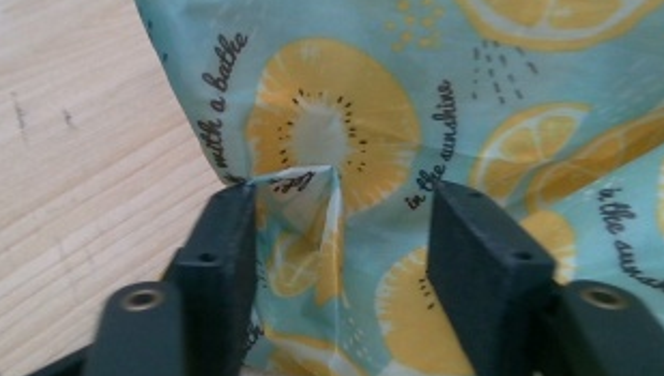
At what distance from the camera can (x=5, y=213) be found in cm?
18.0

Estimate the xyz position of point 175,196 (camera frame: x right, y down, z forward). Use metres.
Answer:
(-0.061, 0.003, 0.178)

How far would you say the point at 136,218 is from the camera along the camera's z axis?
174 mm

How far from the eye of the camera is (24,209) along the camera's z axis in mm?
181

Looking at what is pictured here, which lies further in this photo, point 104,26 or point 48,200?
point 104,26

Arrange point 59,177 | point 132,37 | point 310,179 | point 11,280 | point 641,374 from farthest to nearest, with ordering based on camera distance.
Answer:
point 132,37 → point 59,177 → point 11,280 → point 310,179 → point 641,374

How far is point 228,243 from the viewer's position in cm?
7.5

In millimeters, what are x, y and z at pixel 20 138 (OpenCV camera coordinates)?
(-144, -23, 204)

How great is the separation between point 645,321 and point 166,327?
0.204 ft

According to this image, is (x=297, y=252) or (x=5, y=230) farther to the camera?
(x=5, y=230)

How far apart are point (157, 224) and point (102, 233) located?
22 mm

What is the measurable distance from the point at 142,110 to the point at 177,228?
2.68 inches

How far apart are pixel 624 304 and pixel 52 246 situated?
0.180 metres

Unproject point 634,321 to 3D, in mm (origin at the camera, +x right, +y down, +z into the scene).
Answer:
(39, 17, 63)

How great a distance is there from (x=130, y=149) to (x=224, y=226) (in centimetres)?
13.4

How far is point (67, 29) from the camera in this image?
0.813 ft

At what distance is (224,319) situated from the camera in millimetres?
71

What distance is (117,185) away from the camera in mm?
183

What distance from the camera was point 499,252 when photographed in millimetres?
74

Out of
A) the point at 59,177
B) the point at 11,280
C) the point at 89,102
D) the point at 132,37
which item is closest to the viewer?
the point at 11,280

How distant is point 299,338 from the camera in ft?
0.407

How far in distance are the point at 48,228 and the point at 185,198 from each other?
0.056 m

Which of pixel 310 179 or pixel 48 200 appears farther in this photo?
pixel 48 200
